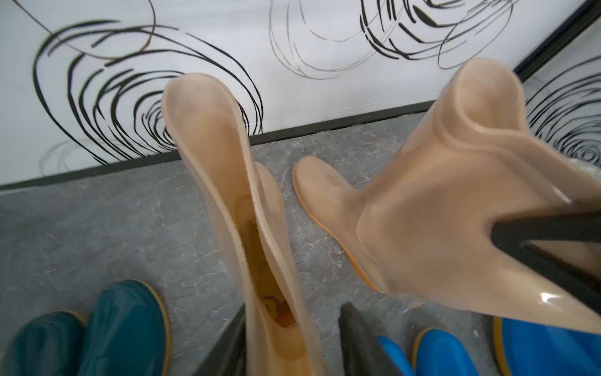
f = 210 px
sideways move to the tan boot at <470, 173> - 0.103 metres to the right
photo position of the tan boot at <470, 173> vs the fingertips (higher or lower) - higher
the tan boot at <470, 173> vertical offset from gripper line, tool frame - 0.040 metres up
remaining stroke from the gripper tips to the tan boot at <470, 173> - 0.054 metres
